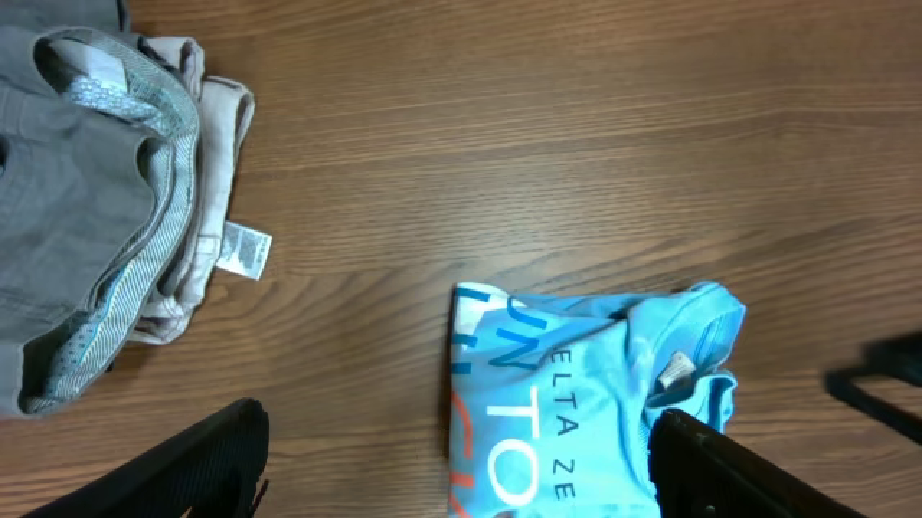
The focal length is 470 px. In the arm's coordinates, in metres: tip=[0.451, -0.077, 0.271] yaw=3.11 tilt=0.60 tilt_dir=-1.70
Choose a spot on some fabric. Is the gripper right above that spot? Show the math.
Fabric: pixel (565, 393)
Spot straight below the gripper: (438, 351)
Gap right in the image: about 0.081 m
Gap up in the image: about -0.022 m
Image right, in the arm's axes = (cos(yaw), sin(yaw)) = (cos(3.11), sin(3.11)) = (-1.000, 0.032)
Image up, in the arm's axes = (-sin(yaw), cos(yaw)) = (-0.032, -1.000)
Move = gap right * image right + gap up * image up = 0.081 * (-1.000, 0.032) + (-0.022) * (-0.032, -1.000) = (-0.080, 0.025) m
Goal = tip + move = (0.451, -0.077) + (-0.080, 0.025) = (0.371, -0.052) m
Length of the move = sqrt((-0.080)^2 + 0.025^2) = 0.084 m
Lined up (within 0.02 m)? 0.084 >= 0.02, so no
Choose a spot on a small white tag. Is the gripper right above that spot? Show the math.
Small white tag: pixel (245, 243)
Spot straight below the gripper: (438, 351)
Gap right in the image: about -0.153 m
Gap up in the image: about 0.082 m
Image right, in the arm's axes = (cos(yaw), sin(yaw)) = (cos(3.11), sin(3.11)) = (-1.000, 0.032)
Image up, in the arm's axes = (-sin(yaw), cos(yaw)) = (-0.032, -1.000)
Move = gap right * image right + gap up * image up = -0.153 * (-1.000, 0.032) + 0.082 * (-0.032, -1.000) = (0.150, -0.087) m
Goal = tip + move = (0.451, -0.077) + (0.150, -0.087) = (0.601, -0.164) m
Length of the move = sqrt(0.150^2 + (-0.087)^2) = 0.173 m
Lined up (within 0.02 m)? 0.173 >= 0.02, so no
